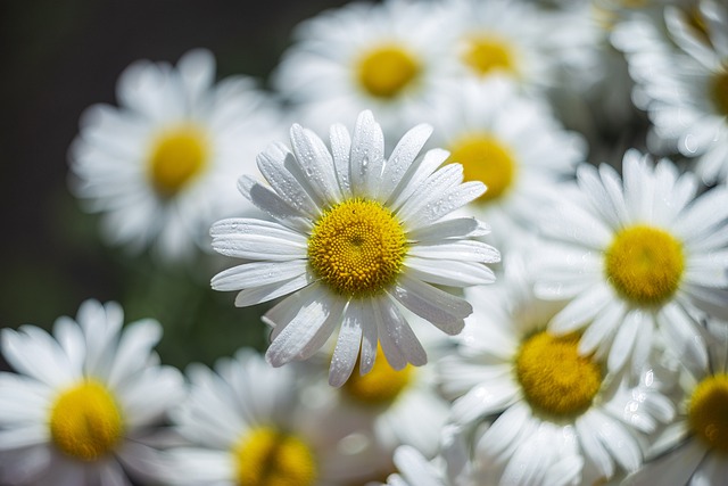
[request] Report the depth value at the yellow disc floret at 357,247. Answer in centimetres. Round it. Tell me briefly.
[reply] Measured from the camera, the yellow disc floret at 357,247 is 29 cm away.
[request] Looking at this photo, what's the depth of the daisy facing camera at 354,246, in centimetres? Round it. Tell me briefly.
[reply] The daisy facing camera at 354,246 sits 29 cm from the camera.
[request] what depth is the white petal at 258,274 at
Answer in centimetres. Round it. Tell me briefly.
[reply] In camera coordinates, the white petal at 258,274 has a depth of 29 cm.
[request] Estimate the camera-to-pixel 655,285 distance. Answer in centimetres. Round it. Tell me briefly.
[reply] Pixel 655,285 sits 30 cm from the camera.
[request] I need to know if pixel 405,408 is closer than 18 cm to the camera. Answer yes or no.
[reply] No
